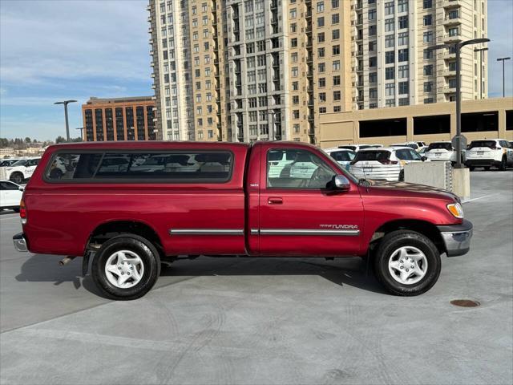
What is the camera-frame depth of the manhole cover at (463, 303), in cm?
584.0
